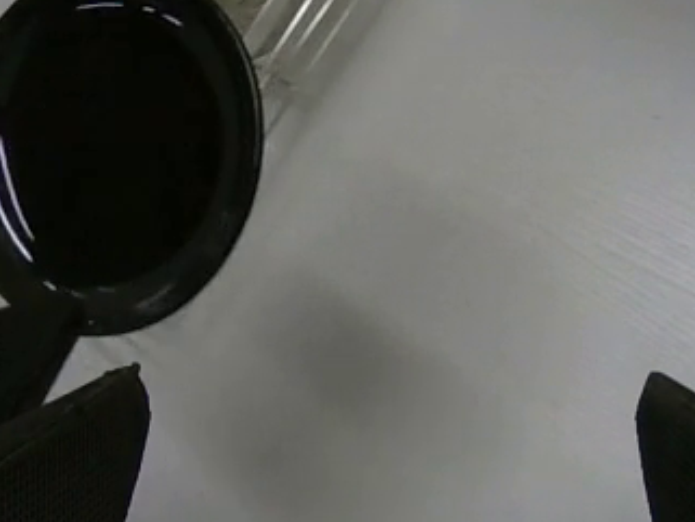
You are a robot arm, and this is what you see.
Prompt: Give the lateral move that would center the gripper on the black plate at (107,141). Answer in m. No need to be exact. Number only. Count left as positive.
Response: 0.13

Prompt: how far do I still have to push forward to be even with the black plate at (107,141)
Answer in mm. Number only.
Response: 201

